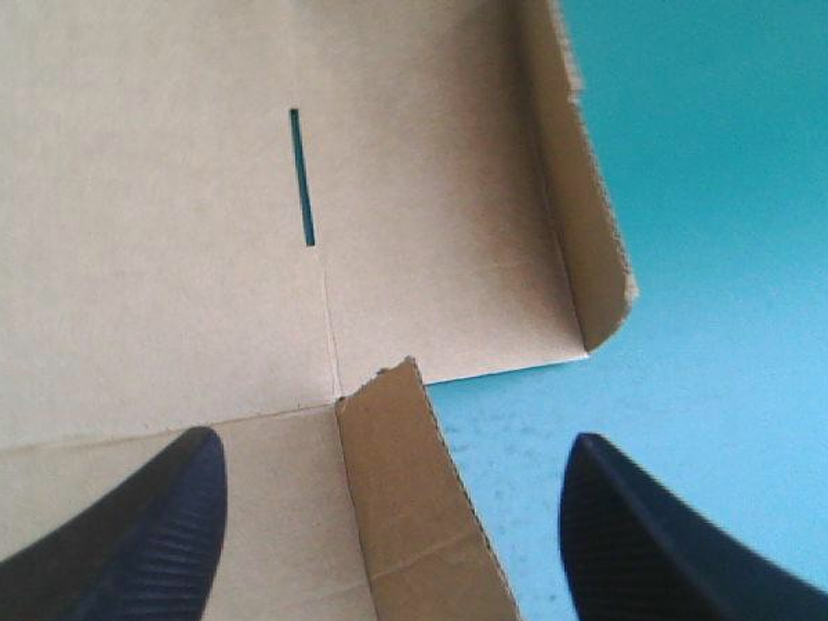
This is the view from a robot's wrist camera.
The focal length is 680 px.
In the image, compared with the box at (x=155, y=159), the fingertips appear lower.
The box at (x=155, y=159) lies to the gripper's left.
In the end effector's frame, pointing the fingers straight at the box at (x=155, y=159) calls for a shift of 9.2 cm left and 3.0 cm up.
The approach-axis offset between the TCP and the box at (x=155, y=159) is 16.5 cm.
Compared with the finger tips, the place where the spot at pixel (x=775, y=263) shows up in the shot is higher.
